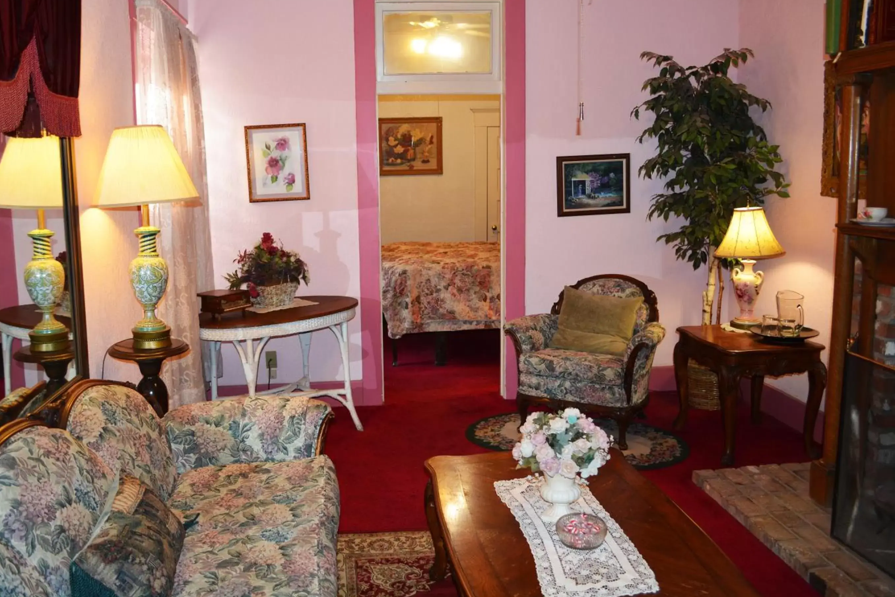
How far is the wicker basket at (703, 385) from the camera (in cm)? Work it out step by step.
Endpoints: (695, 361), (698, 409)
True span ~ 30.6 cm
Span in pixels = sqrt((698 - 695)**2 + (409 - 361)**2) = 48 px
Focal length ~ 740 px
Depth = focal length * true span / span in pixels = 740 * 30.6 / 48 = 471.8 cm
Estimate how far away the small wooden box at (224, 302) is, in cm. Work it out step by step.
Endpoints: (201, 307), (249, 297)
True span ~ 28.2 cm
Span in pixels = sqrt((249 - 201)**2 + (307 - 297)**2) = 49 px
Depth = focal length * true span / span in pixels = 740 * 28.2 / 49 = 425.9 cm
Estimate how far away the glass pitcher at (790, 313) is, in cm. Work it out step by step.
Endpoints: (789, 290), (790, 334)
True span ~ 23.1 cm
Span in pixels = sqrt((790 - 789)**2 + (334 - 290)**2) = 44 px
Depth = focal length * true span / span in pixels = 740 * 23.1 / 44 = 388.5 cm
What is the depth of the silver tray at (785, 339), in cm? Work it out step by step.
Endpoints: (751, 333), (819, 334)
True span ~ 35.4 cm
Span in pixels = sqrt((819 - 751)**2 + (334 - 333)**2) = 68 px
Depth = focal length * true span / span in pixels = 740 * 35.4 / 68 = 385.2 cm
